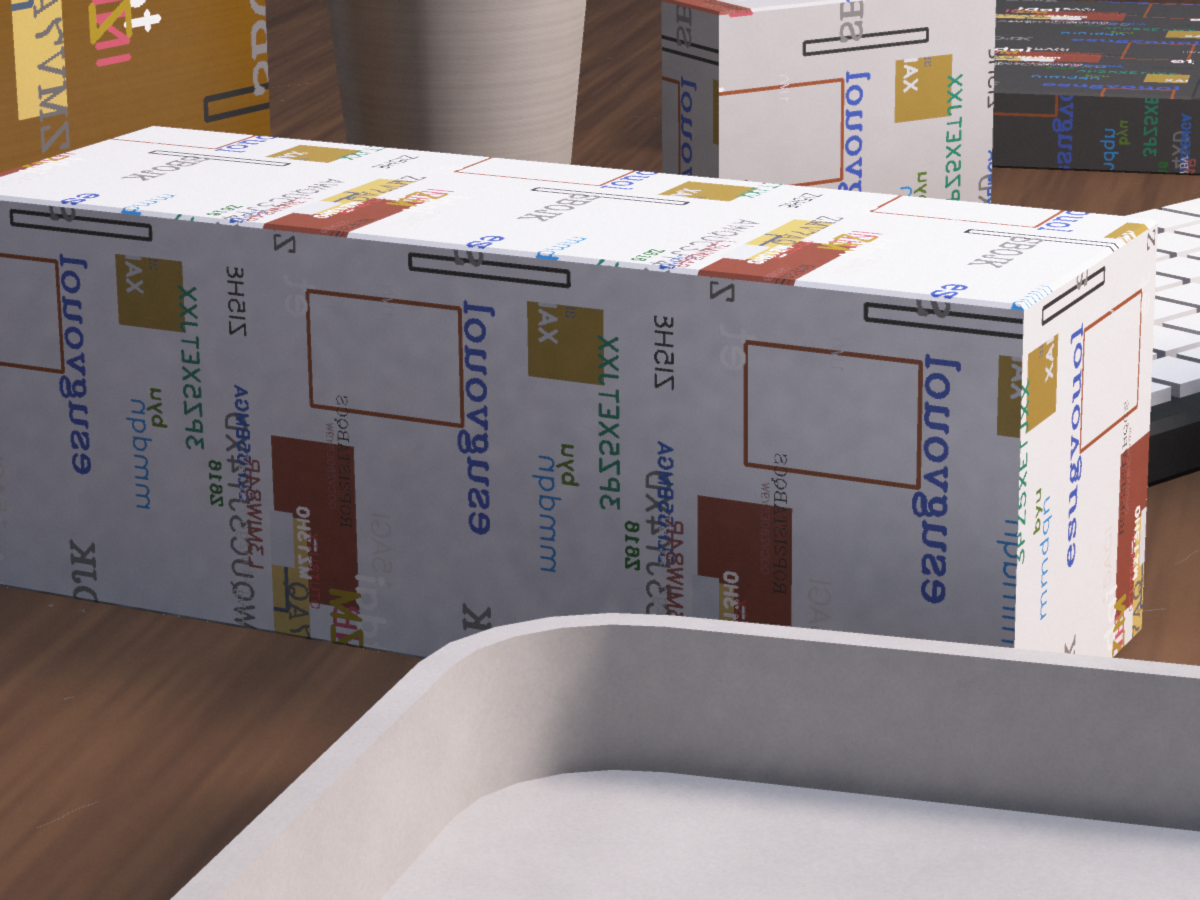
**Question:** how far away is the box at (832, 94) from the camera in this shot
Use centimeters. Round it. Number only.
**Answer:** 83

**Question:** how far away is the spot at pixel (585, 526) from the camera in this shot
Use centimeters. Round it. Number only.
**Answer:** 55

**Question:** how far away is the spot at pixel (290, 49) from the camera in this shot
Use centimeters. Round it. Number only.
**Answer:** 119

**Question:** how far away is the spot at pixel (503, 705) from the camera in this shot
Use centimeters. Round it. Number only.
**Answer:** 50

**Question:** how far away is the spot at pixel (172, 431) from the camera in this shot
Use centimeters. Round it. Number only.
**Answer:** 58

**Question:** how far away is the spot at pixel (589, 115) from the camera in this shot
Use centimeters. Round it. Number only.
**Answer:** 106

